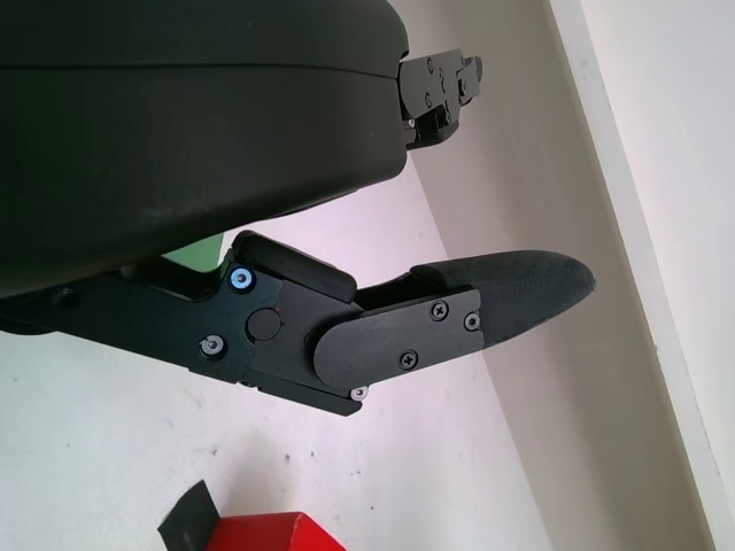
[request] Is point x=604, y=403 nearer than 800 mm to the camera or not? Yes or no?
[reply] yes
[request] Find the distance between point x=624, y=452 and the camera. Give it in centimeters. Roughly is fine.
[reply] 59 cm
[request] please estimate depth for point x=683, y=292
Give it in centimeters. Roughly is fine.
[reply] 50 cm
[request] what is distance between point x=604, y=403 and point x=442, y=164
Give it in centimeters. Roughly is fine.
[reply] 37 cm
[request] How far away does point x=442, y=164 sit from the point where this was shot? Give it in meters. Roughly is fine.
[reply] 0.55 m
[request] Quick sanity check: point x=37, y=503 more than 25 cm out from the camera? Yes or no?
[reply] no
